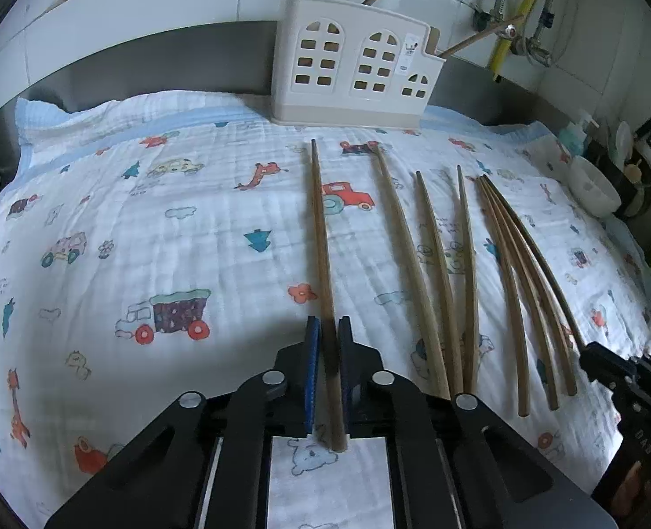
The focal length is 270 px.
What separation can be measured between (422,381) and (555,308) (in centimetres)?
14.6

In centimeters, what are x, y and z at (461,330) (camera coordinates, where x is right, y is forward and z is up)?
(7.8, 13.8, -3.8)

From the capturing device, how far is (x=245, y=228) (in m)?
0.162

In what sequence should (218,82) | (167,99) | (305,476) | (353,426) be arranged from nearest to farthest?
(353,426) → (305,476) → (167,99) → (218,82)

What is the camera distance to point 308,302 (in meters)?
0.138

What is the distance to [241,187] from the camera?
0.186 meters

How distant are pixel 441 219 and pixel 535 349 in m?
0.121

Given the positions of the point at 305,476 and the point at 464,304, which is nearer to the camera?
the point at 305,476

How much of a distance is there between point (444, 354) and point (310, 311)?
0.075 metres

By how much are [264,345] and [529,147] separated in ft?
1.796

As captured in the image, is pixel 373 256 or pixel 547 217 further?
pixel 547 217

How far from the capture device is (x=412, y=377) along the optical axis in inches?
4.71

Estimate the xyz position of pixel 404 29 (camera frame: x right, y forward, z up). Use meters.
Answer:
(0.077, 0.184, 0.232)

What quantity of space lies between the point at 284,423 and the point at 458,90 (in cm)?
51.1

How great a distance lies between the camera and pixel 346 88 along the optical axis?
23.7 centimetres

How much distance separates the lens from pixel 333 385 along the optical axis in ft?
0.369

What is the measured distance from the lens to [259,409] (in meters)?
0.062

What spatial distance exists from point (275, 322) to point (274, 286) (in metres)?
0.021

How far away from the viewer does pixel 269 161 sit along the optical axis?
21.1cm

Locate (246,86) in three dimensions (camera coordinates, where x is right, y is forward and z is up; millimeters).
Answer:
(-102, 282, 226)

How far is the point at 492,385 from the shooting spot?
0.389ft

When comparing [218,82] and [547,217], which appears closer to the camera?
[547,217]

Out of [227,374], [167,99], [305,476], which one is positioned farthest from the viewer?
[167,99]
